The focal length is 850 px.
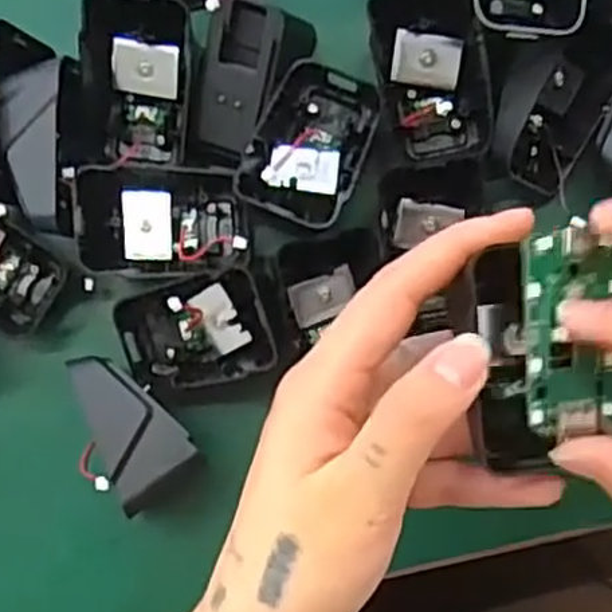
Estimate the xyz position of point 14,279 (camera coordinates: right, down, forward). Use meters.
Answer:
(-0.127, -0.010, 0.386)

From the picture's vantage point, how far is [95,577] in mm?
376

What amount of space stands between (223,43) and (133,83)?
0.149ft

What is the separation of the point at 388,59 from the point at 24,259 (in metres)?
0.177

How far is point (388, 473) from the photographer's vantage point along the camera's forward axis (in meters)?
0.230

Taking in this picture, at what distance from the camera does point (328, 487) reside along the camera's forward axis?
235 millimetres

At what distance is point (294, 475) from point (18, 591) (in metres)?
0.203

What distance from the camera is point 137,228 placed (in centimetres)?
36.8

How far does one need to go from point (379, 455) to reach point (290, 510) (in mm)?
31

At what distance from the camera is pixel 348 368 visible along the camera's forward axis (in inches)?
9.80

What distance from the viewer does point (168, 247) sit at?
37.3 cm

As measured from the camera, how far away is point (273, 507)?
0.241m

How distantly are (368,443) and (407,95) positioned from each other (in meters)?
0.193

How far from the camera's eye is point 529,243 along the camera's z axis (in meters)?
0.245

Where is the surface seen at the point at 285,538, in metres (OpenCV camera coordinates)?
(-0.006, 0.066, 0.235)

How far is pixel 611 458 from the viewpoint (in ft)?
0.789

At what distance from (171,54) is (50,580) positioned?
23.5 cm

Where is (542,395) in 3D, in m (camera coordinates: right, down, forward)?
(0.071, 0.027, 0.249)
